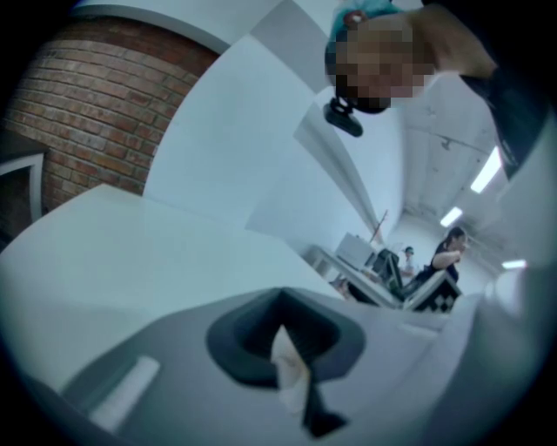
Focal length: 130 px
Operator: Quick sanity check: point (238, 149) more than 80 cm out from the camera? Answer yes or no.
Robot: No
Operator: Which has the larger distance to the camera, point (220, 172) or point (298, 229)? Reply in plain English.
Robot: Point (298, 229), I'd say.
Operator: How far from the camera would you say point (296, 247) is? Reply in plain English.
Robot: It's 111.1 cm away.
Operator: Taking depth into account, what's the distance between point (298, 229) and point (165, 205)? Reply in plain English.
Robot: Straight line: 85.2 cm.
Operator: I'd like to know which is nearer the camera: point (165, 205) or point (331, 201). Reply in plain English.
Robot: That would be point (165, 205).
Operator: how far away is point (218, 137) from the camera in this shot
Reply in plain English.
Robot: Estimated at 35.8 cm.
Operator: What's the spatial distance between point (238, 149) and point (296, 247)? Reply in plain English.
Robot: About 88.8 cm apart.
Operator: what's the real distance point (331, 201) to point (220, 172)
Reply in plain English.
Robot: ~95.8 cm
